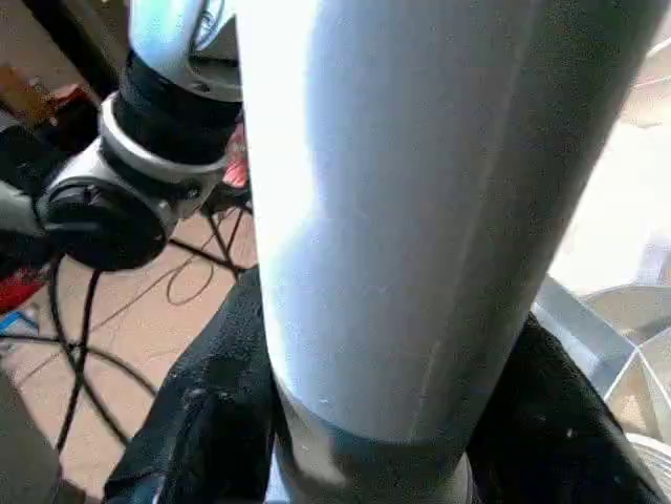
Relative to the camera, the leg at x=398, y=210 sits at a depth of 1.7 in.
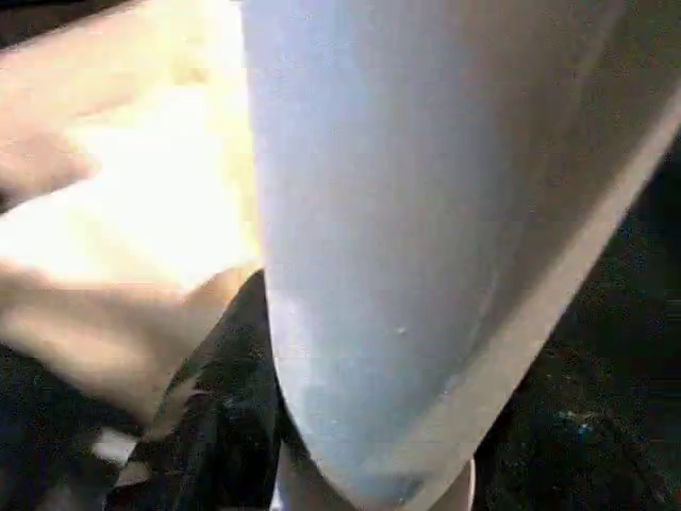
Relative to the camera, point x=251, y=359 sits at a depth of 2.7 in.
